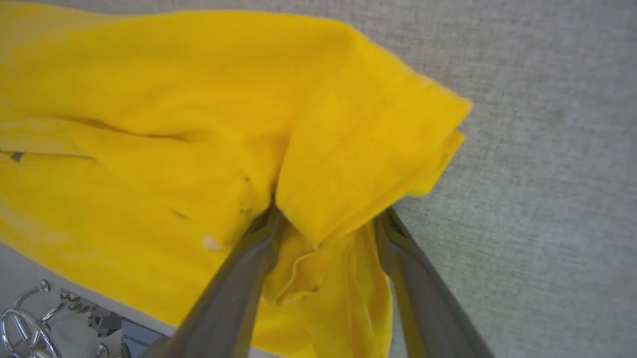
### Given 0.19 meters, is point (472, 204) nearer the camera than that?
Yes

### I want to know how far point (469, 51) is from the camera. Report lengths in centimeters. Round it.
8 centimeters

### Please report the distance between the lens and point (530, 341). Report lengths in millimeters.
92 millimeters

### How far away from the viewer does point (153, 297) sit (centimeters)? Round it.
13 centimeters

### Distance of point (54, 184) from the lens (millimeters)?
127 millimeters

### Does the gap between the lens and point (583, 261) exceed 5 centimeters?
Yes

